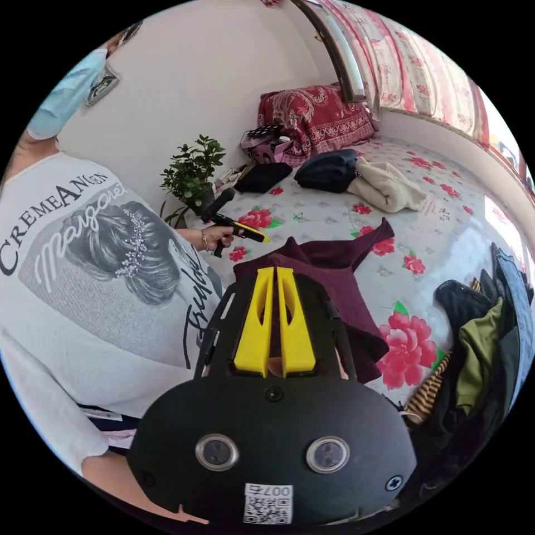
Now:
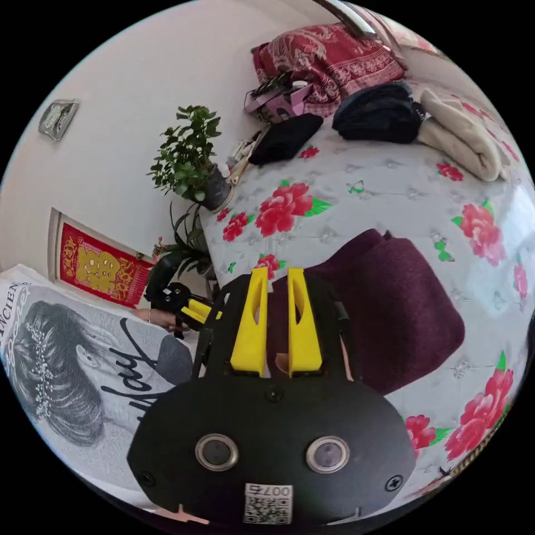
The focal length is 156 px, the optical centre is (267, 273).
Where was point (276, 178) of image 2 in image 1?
[251, 203]
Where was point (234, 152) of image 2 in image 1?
[223, 176]
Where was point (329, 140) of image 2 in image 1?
[291, 185]
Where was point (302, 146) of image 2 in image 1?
[273, 186]
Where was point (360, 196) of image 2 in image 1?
[298, 221]
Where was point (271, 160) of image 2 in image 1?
[250, 190]
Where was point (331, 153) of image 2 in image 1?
[289, 194]
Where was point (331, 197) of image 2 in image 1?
[282, 219]
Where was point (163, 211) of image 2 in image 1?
[157, 207]
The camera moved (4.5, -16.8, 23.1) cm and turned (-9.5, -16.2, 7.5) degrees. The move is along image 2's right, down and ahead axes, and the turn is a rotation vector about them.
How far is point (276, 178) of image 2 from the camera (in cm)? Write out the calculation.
Match in image 1: (251, 203)
Lens distortion: too large to triangulate
Estimated depth ≈ 53.3 cm
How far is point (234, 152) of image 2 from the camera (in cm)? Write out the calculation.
Match in image 1: (223, 176)
Lens distortion: too large to triangulate
Estimated depth ≈ 87.8 cm
